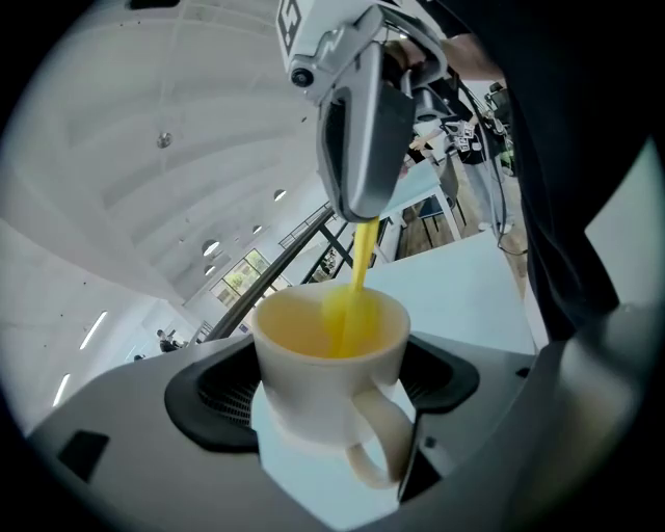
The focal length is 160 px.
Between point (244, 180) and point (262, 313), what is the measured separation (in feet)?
19.635

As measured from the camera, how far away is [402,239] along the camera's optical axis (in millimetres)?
2136

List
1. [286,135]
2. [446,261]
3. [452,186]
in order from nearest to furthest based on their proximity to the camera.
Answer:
[446,261] → [452,186] → [286,135]

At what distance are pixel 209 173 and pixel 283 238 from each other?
4576 millimetres

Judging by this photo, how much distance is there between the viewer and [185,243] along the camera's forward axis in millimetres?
4050

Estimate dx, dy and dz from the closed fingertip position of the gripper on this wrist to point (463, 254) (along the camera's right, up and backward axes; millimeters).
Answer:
(370, 70, -251)

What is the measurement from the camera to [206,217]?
13.865 ft

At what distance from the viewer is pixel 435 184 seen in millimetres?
870

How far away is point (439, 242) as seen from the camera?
165.2cm

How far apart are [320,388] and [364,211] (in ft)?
0.343

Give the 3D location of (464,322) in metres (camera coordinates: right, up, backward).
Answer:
(0.275, -0.128, -0.247)

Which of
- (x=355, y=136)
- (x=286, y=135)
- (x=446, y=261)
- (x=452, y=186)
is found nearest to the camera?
(x=355, y=136)

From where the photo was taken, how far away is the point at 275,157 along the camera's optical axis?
494.7 cm

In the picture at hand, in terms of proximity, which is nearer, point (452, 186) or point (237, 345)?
point (237, 345)

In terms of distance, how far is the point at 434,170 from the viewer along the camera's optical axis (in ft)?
3.429

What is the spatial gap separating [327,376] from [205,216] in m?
5.899

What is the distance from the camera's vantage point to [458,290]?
0.307 metres

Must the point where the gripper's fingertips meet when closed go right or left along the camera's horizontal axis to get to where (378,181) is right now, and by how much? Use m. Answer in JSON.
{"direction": "right", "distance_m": 0.019}

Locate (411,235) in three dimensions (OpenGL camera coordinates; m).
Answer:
(1.165, 0.352, -2.054)

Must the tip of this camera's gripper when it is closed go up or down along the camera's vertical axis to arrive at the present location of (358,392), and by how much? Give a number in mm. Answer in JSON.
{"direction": "down", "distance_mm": 23}

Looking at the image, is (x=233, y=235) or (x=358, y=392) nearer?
(x=358, y=392)

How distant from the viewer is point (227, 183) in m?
3.944

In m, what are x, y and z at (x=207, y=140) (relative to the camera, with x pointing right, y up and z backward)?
(-2.472, 2.411, -2.179)

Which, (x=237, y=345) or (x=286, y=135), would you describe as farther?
(x=286, y=135)

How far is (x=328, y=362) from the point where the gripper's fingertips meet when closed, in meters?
0.042

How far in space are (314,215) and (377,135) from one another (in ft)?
22.288

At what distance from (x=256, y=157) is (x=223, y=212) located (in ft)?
7.600
